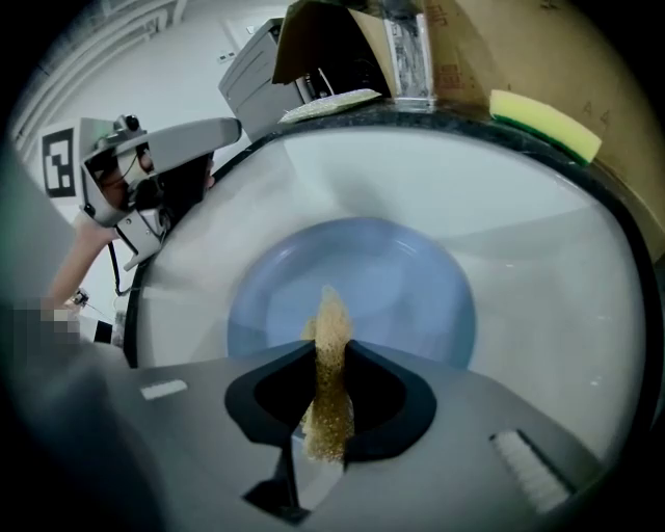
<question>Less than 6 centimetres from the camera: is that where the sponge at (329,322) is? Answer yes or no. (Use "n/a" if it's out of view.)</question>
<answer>no</answer>
